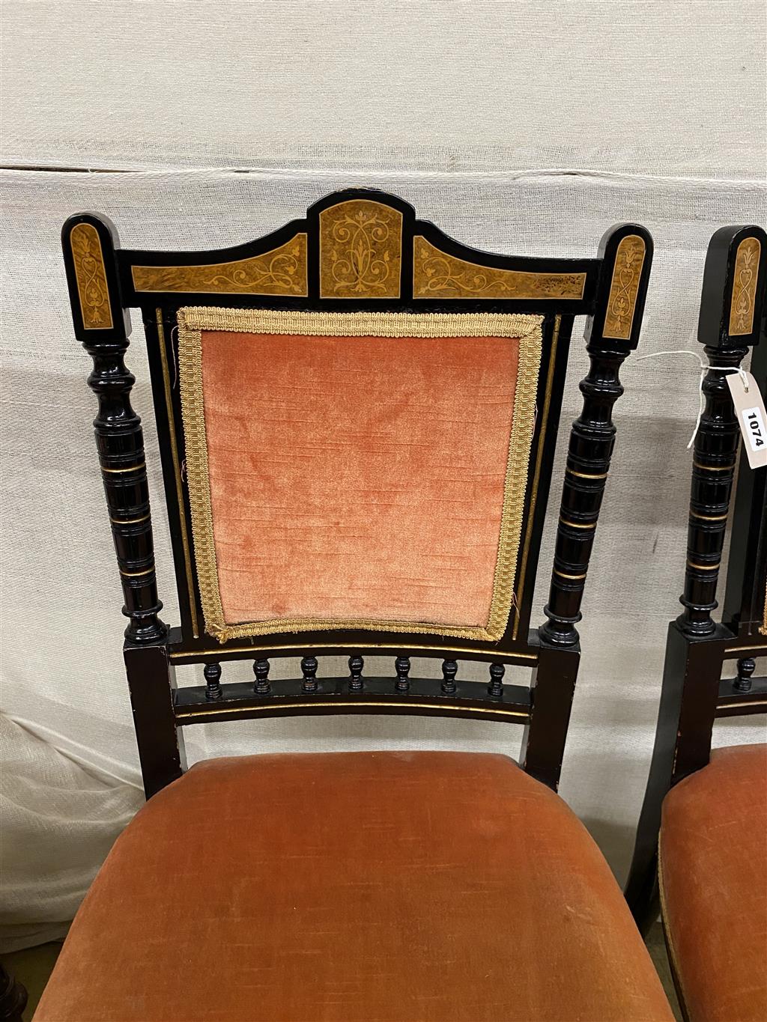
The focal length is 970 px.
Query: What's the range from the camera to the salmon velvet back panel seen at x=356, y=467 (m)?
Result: 0.776
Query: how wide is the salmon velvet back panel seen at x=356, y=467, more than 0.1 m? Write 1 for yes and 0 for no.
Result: 1
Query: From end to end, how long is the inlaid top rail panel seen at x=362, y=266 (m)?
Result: 0.350
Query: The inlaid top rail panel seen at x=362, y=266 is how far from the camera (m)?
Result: 0.710
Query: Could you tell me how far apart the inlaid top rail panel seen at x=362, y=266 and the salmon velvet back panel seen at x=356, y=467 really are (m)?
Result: 0.159
